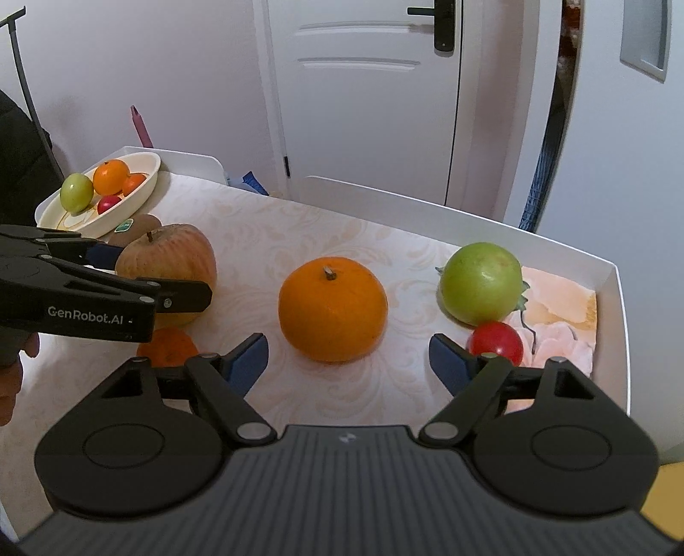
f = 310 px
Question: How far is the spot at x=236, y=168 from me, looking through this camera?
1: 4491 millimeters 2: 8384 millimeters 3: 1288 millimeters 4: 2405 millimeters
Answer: 3

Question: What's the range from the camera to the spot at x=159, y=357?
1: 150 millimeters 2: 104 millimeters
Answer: 1

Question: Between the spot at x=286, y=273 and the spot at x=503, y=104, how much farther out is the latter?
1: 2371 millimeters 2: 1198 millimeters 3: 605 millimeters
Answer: 3

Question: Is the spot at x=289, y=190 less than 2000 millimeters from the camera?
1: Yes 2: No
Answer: 1

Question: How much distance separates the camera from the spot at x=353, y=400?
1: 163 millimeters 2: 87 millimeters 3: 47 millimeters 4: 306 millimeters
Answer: 1

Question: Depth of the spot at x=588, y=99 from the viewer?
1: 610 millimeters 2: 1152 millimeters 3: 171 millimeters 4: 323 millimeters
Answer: 3

